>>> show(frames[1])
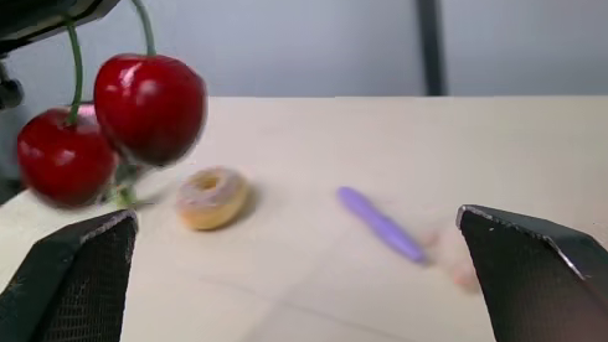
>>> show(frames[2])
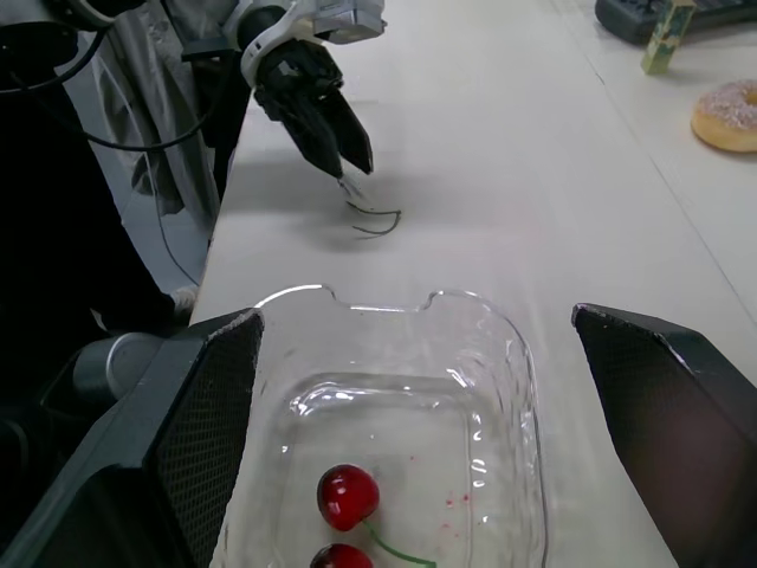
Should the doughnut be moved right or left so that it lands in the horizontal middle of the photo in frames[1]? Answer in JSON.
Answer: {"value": "right"}
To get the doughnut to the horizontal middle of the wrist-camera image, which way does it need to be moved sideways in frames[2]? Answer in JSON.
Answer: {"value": "left"}
